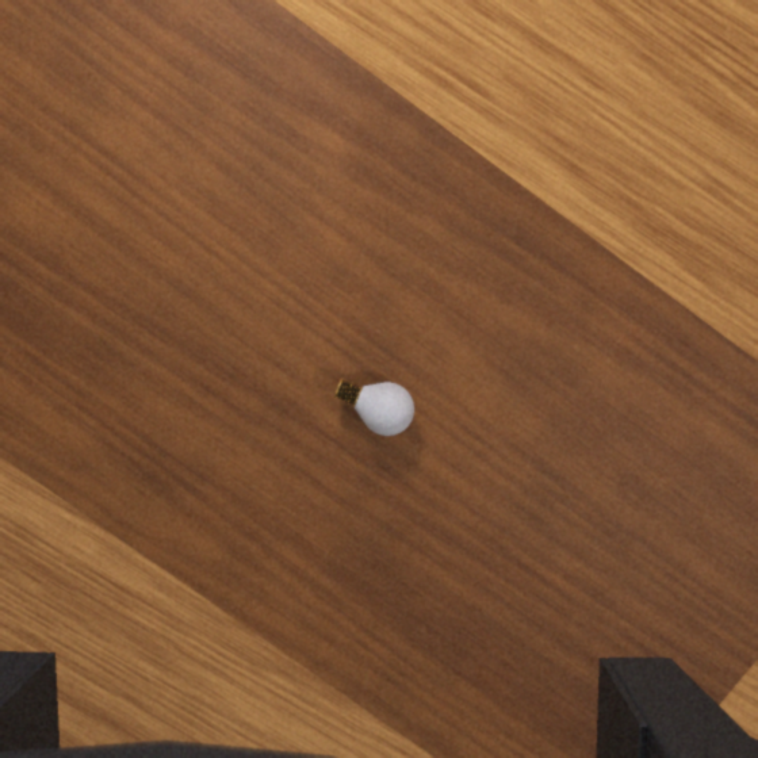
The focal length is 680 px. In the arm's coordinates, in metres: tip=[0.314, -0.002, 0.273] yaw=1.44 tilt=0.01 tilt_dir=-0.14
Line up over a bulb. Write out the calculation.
Bulb: at (379, 405)
Going straight down, the gripper lands at: (375, 416)
Offset right in the image ≈ 0.003 m
Offset up in the image ≈ 0.006 m
Image right, in the arm's axes = (cos(yaw), sin(yaw)) = (cos(1.44), sin(1.44)) = (0.130, 0.991)
Image up, in the arm's axes = (-sin(yaw), cos(yaw)) = (-0.991, 0.130)
Move = offset right * image right + offset up * image up = 0.003 * (0.130, 0.991) + 0.006 * (-0.991, 0.130) = (-0.006, 0.004) m
Goal = tip + move = (0.314, -0.002) + (-0.006, 0.004) = (0.308, 0.002) m
Length of the move = sqrt((-0.006)^2 + 0.004^2) = 0.007 m
Already lined up (within 0.02 m)? 0.007 < 0.02, so yes
